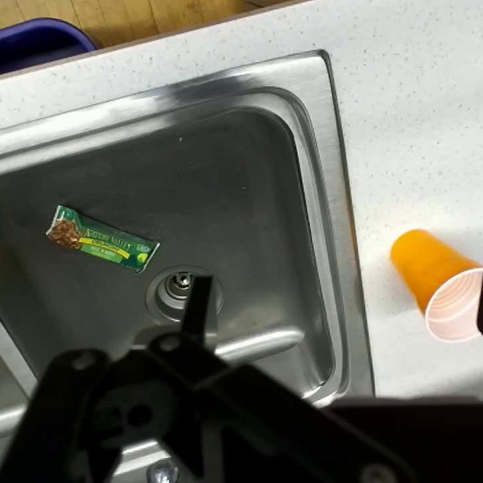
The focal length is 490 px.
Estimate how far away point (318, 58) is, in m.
0.46
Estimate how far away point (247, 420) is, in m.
0.09
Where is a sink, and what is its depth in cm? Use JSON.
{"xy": [334, 221], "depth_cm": 55.4}
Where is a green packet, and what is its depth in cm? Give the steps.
Position in the image: (107, 240)
Edges: (52, 221), (150, 260)
Apparent span = √((150 - 52)² + (260 - 221)²) = 105 px
Physical span ≈ 13.4 cm
Depth = focal length · physical span / apparent span = 490 · 13.4 / 105 = 62.5 cm
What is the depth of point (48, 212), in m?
0.62
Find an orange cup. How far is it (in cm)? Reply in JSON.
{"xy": [426, 267], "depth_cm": 52.9}
